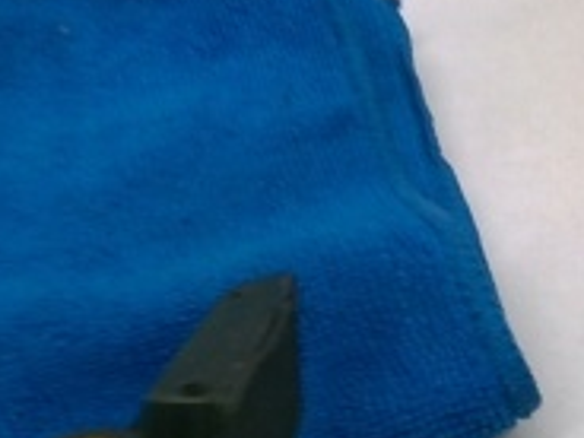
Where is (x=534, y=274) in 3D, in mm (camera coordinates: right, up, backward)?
(56, -13, -152)

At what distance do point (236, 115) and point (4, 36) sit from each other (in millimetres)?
69

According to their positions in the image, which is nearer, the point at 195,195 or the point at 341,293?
the point at 341,293

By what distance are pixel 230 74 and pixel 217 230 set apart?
0.046 m

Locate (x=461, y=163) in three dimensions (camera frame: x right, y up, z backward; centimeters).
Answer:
(4.4, 1.4, -17.3)

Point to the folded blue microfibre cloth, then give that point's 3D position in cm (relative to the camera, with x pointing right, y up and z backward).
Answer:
[49,236], at (-5.2, -0.4, -16.0)

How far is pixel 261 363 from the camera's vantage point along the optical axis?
7.8cm

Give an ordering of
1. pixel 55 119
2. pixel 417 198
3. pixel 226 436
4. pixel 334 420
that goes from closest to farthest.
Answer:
1. pixel 226 436
2. pixel 334 420
3. pixel 417 198
4. pixel 55 119

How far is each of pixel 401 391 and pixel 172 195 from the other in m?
0.069

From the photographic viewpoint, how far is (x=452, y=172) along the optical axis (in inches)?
6.43

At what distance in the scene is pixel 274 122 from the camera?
167 mm

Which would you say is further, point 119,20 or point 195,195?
point 119,20

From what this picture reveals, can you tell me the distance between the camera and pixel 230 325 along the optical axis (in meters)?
0.086

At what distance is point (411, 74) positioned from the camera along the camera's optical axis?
0.580 feet

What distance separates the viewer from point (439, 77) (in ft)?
0.630

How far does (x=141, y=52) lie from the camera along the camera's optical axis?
18.8cm

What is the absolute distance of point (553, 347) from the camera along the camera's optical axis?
0.141 m

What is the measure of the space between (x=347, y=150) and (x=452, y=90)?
4.8 cm
